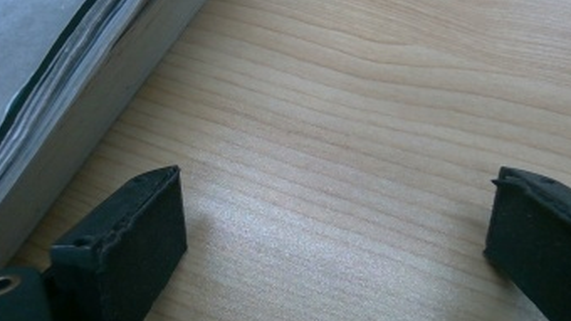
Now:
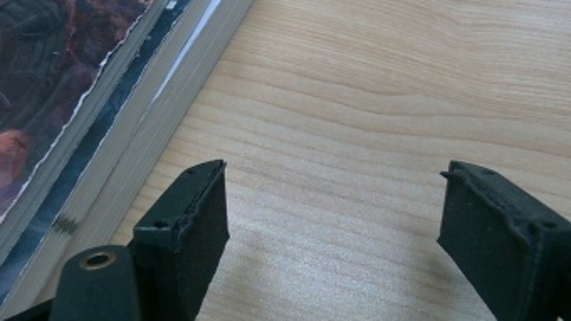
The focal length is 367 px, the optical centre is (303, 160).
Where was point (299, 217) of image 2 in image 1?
[283, 162]
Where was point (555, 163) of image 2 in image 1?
[561, 122]
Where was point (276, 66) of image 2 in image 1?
[269, 8]
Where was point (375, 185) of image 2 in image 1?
[367, 134]
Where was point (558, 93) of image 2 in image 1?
[568, 52]
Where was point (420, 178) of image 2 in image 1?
[416, 129]
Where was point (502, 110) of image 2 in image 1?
[508, 66]
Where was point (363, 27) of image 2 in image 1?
out of view
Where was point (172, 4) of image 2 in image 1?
out of view
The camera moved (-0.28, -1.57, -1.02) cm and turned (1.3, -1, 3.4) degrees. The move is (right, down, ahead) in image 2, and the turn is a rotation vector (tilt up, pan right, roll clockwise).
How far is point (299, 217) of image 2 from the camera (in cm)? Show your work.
Match in image 1: (283, 162)
Lens distortion: small
Corrected for the turn = (283, 162) rotated by (-1.3, 1, -3.4) degrees = (290, 171)
Parallax in y = 171 − 217 = -46 px
Pixels from centre = 171 − 160 = 11 px
Depth = (focal length × move down − pixels from centre × move ahead) ÷ parallax = (367 × (-1.57) − 11 × (-1.02)) ÷ (-46) = (-576.19 − (-11.22)) ÷ (-46) = -564.97 ÷ (-46) = 12.3 cm
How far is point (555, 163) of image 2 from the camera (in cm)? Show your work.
Match in image 1: (561, 122)
Lens distortion: small
Corrected for the turn = (561, 122) rotated by (-1.3, 1, -3.4) degrees = (567, 114)
Parallax in y = 114 − 163 = -49 px
Pixels from centre = 114 − 160 = -46 px
Depth = (focal length × move down − pixels from centre × move ahead) ÷ parallax = (367 × (-1.57) − (-46) × (-1.02)) ÷ (-49) = (-576.19 − 46.92) ÷ (-49) = -623.11 ÷ (-49) = 12.7 cm
